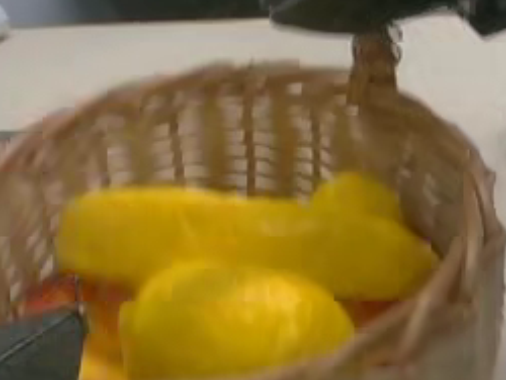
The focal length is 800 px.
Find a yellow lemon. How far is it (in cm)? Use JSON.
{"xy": [203, 320], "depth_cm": 26.0}
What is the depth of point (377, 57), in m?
0.31
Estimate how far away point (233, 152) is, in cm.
37.2
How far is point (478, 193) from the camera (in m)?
0.26
